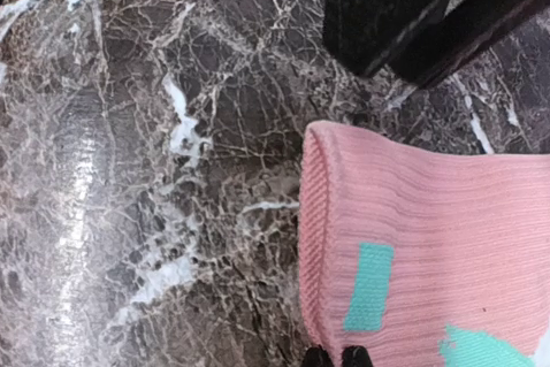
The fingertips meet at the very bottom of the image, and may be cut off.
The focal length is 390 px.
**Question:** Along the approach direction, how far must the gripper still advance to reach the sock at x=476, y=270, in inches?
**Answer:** Around 1.3 inches.

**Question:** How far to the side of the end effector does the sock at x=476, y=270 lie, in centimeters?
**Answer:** 4.7 centimeters right.

